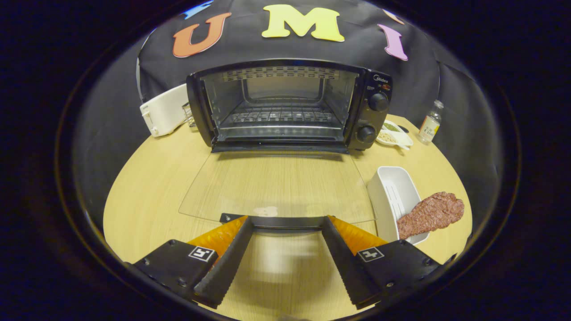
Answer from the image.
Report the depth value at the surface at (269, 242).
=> 15.3 centimeters.
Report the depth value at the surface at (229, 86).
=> 27.5 centimeters.
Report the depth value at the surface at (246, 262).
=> 12.6 centimeters.
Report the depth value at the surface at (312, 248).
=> 14.7 centimeters.
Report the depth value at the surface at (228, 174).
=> 24.1 centimeters.
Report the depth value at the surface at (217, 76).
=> 20.2 centimeters.
